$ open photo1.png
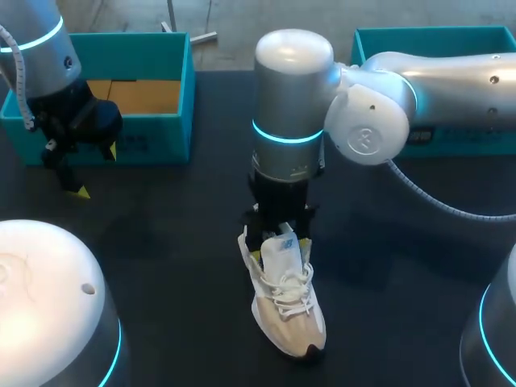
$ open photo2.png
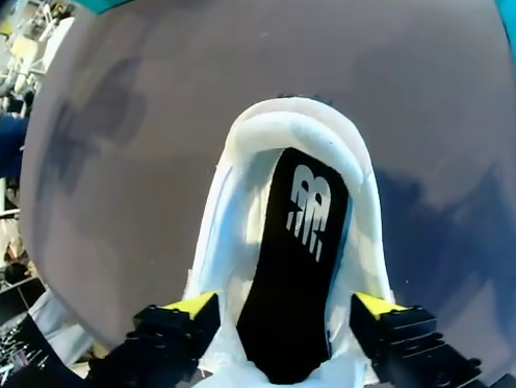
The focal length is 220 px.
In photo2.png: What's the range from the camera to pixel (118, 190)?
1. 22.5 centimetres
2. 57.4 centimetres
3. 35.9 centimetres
1
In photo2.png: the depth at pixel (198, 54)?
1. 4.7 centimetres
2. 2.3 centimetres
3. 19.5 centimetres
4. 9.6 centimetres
3
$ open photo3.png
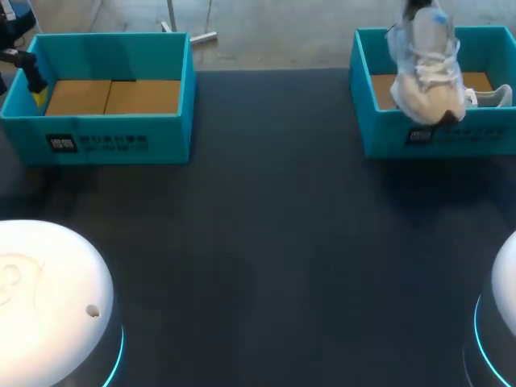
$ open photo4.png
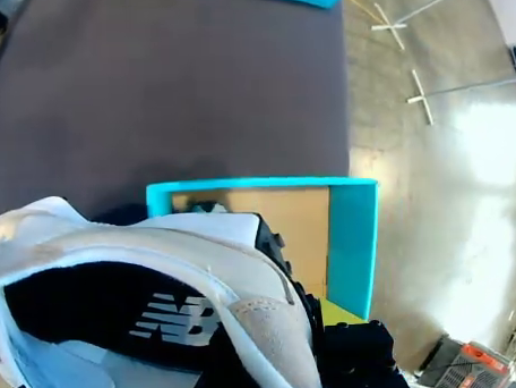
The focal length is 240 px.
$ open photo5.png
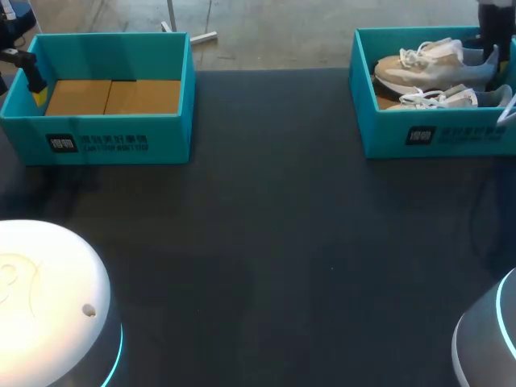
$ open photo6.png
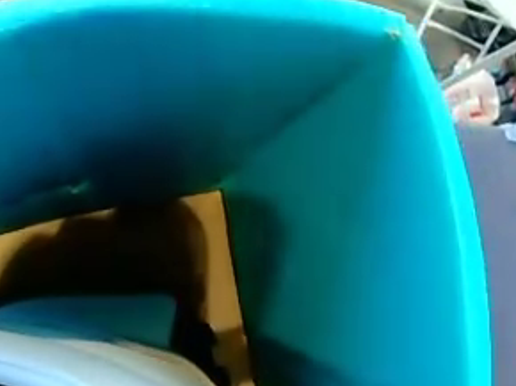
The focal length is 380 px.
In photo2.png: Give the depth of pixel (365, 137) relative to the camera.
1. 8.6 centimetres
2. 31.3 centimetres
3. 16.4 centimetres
3
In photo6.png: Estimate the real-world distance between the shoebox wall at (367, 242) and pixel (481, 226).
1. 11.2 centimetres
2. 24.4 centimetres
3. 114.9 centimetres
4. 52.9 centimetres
2
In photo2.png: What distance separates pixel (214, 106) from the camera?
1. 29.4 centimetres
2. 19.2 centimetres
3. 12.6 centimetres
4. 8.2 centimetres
2
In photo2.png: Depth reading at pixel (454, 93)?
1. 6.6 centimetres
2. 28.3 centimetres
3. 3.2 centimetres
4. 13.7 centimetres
4
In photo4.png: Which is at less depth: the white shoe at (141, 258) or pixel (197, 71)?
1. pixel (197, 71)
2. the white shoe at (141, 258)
2
